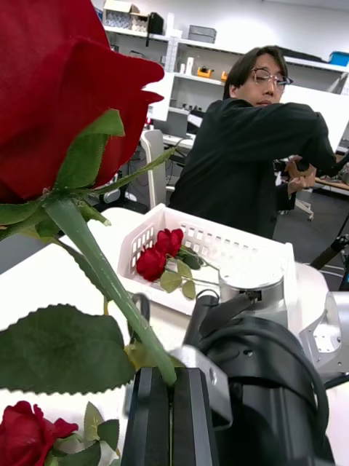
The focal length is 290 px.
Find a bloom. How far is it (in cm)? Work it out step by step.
Pixel: (150, 264)
Edges: (140, 255), (162, 272)
Size in pixels = sqrt((162 - 140)**2 + (272 - 255)**2) = 28 px
True size ~ 6.4 cm
Distance from the camera = focal length * true size / size in pixels = 290 * 6.4 / 28 = 66.3 cm
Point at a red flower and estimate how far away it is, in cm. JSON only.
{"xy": [22, 435], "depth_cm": 28.8}
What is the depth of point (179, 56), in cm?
513.0
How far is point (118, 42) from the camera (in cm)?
534.5
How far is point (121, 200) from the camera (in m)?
2.49
